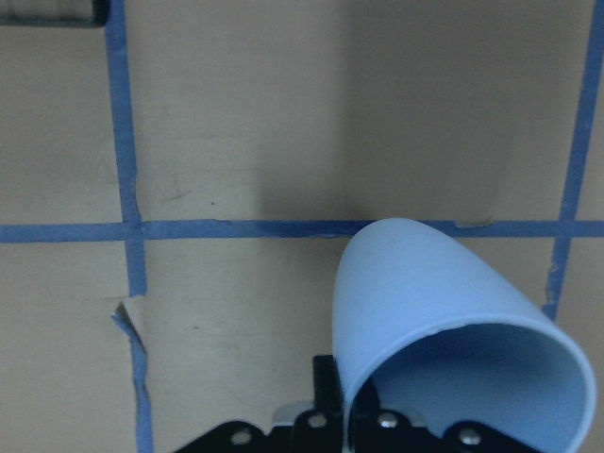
Does the spot at (562, 73) fall at a range of less than 20 centimeters from the camera? Reply YES or NO.

NO.

the camera and the spot at (413, 278) less than 28 centimeters apart? Reply YES or NO.

YES.

How far away does the spot at (26, 273) sit from the point where this was shot? I need it in centimetres.

25.3 centimeters or so.

Estimate depth: the spot at (214, 264). I need it in centimetres.

Somewhere near 26.2 centimeters.

How far away does the spot at (296, 133) sit from the point where this was shot? I need it in centimetres.

I'd say 24.7 centimeters.

